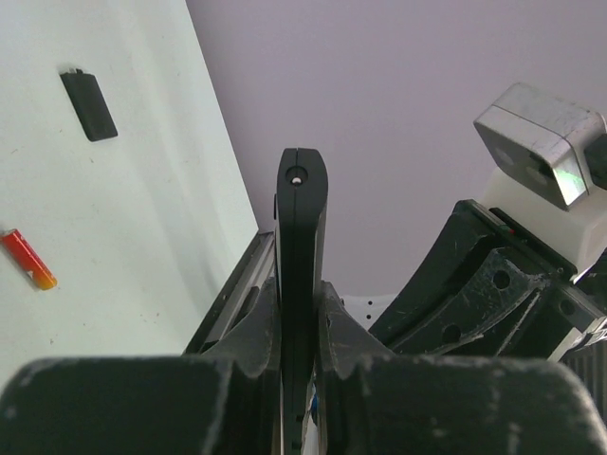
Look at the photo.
Query: How far are the surface at x=568, y=250 and the surface at x=25, y=65 from each other?
A: 35.8 centimetres B: 12.7 centimetres C: 60.2 centimetres D: 21.3 centimetres
Result: A
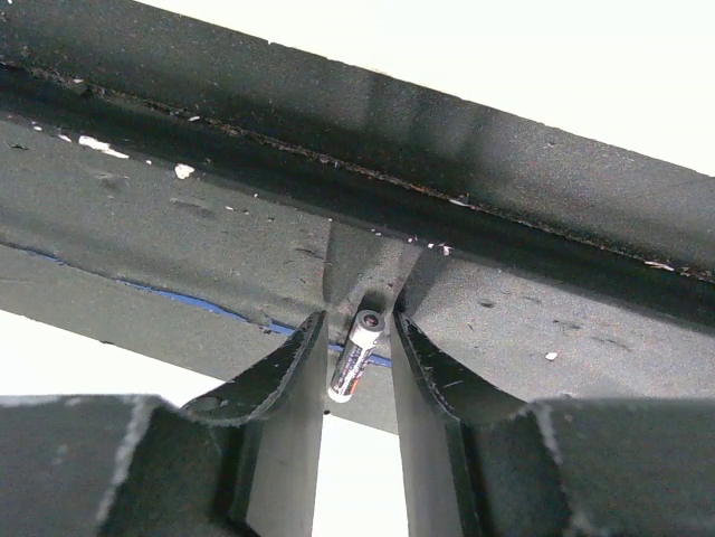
Query: How far are the surface at x=93, y=118 and the surface at x=184, y=65 from each other?
A: 2.2 centimetres B: 3.8 centimetres
Result: B
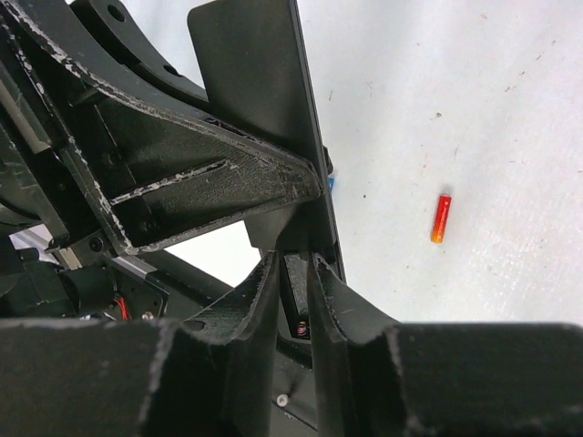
Query: How far are the surface at x=327, y=96 and the surface at x=384, y=241 from each other?
A: 15.7 centimetres B: 7.3 centimetres C: 33.8 centimetres D: 72.9 centimetres
Result: A
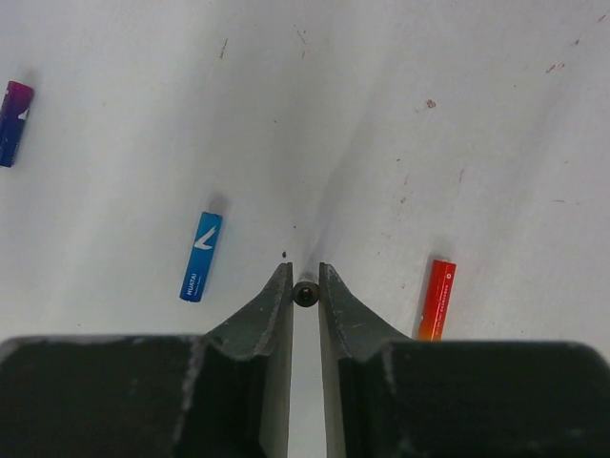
Query: How far are the surface at x=403, y=164 and the surface at x=285, y=42 from each other?
A: 17.2 centimetres B: 35.5 centimetres C: 8.4 centimetres
Result: C
